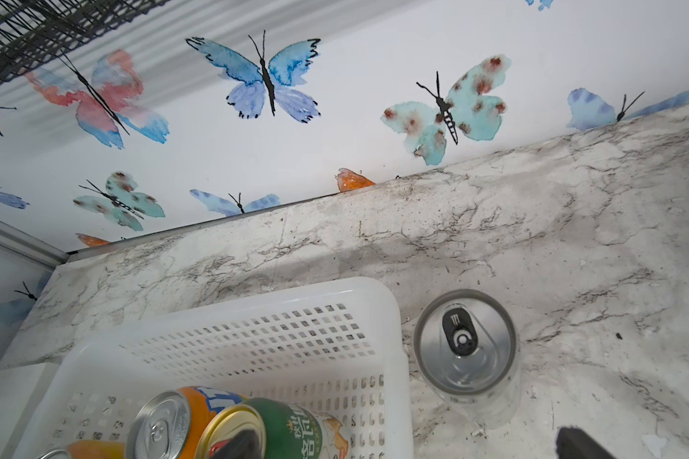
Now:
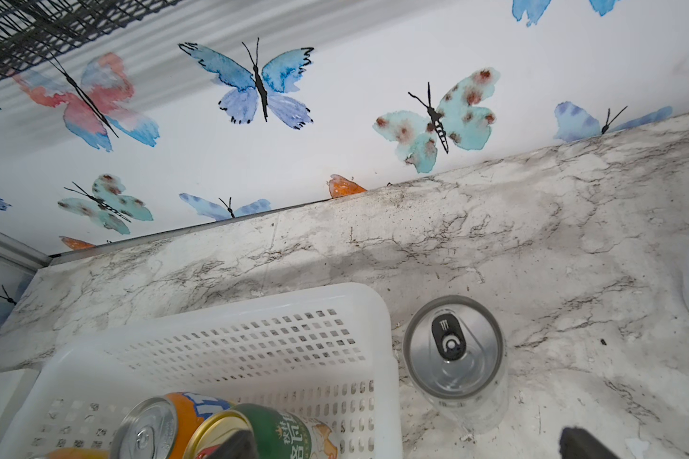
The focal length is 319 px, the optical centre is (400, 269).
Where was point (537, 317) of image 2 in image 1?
[550, 311]
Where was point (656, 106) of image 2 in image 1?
[675, 91]
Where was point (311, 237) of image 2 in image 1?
[320, 231]
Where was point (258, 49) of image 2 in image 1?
[264, 41]
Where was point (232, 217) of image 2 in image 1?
[242, 213]
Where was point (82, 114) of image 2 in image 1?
[94, 112]
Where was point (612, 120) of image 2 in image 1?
[629, 107]
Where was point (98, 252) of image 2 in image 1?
[113, 248]
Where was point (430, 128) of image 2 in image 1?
[439, 119]
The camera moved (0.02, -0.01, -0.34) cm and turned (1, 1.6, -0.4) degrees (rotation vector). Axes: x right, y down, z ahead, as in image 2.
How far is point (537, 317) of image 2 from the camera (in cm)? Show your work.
In image 1: (550, 311)
Lens distortion: small
With the camera's turn undone = (550, 311) rotated by (-1, -1.6, 0.4) degrees = (539, 317)
Shift in x = 539 - 537 = 2 px, too small to triangulate
Depth ≈ 30.7 cm
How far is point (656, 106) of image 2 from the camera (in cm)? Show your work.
In image 1: (675, 91)
Lens distortion: small, but non-square pixels can throw off triangulation
Depth ≈ 37.2 cm
